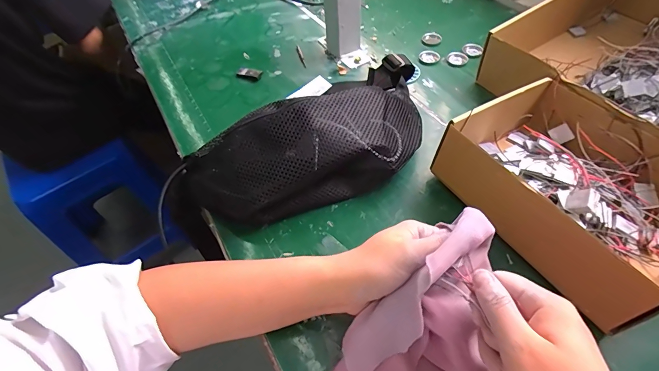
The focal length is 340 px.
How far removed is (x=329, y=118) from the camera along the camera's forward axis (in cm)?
35.0

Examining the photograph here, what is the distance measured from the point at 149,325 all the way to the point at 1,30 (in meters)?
0.649

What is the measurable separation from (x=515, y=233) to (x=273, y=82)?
1.272 ft

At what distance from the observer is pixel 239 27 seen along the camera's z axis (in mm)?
623

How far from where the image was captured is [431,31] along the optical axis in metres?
0.590

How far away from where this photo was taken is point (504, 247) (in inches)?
12.67

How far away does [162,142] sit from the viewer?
1.027 metres

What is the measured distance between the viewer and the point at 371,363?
25.5 centimetres

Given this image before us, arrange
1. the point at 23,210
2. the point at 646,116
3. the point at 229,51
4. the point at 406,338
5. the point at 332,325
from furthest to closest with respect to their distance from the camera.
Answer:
the point at 23,210 > the point at 229,51 > the point at 646,116 > the point at 332,325 > the point at 406,338

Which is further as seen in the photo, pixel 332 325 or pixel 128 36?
pixel 128 36

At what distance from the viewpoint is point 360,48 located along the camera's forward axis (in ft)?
1.830

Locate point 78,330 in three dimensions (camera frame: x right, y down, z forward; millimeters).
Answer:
(-183, 105, 252)

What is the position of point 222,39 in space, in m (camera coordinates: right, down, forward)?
(-0.188, -0.257, 0.599)

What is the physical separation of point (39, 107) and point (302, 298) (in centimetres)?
80.0

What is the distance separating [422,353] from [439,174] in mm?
177

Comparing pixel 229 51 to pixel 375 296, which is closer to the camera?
pixel 375 296

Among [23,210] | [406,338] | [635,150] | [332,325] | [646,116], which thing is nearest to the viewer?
[406,338]

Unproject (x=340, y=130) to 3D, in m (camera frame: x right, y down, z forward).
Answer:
(0.011, -0.055, 0.344)

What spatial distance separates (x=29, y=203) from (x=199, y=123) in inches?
26.28

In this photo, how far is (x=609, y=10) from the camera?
522mm

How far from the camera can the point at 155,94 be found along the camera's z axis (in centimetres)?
50.9

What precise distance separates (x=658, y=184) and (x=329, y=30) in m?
0.446

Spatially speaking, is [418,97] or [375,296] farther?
[418,97]
